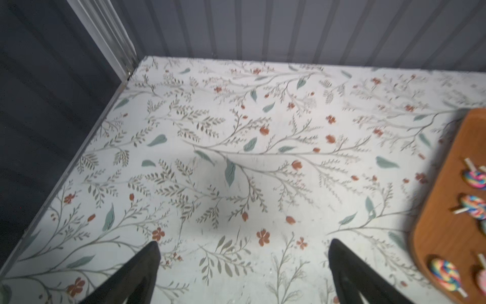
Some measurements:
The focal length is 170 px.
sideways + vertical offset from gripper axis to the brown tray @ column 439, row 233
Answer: right: 22.9 cm, down: 8.1 cm
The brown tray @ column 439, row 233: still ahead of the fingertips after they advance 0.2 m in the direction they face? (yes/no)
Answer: no
